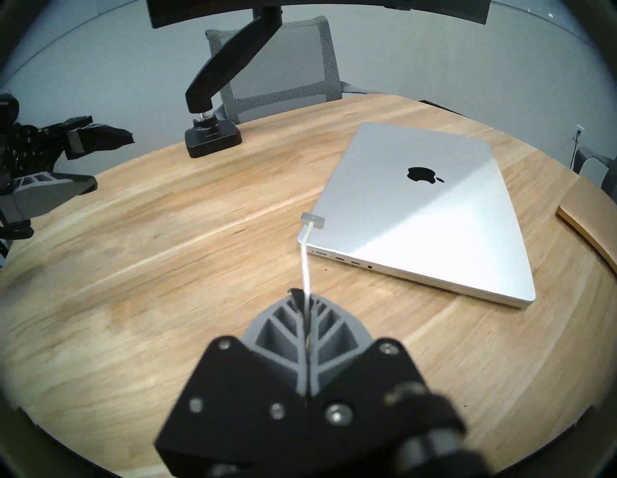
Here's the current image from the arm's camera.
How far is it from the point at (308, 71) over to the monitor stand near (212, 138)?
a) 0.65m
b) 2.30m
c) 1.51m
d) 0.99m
a) 0.65m
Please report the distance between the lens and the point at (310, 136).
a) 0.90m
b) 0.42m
b) 0.42m
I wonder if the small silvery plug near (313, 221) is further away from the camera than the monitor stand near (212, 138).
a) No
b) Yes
a) No
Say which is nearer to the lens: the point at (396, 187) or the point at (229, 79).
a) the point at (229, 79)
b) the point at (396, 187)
b) the point at (396, 187)
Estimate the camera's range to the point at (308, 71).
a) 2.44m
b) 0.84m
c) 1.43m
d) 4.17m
b) 0.84m
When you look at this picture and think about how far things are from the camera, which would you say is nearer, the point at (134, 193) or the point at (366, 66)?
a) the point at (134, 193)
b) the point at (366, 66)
a) the point at (134, 193)
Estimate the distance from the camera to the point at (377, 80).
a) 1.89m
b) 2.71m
a) 1.89m
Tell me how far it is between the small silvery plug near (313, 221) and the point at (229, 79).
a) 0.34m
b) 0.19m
a) 0.34m
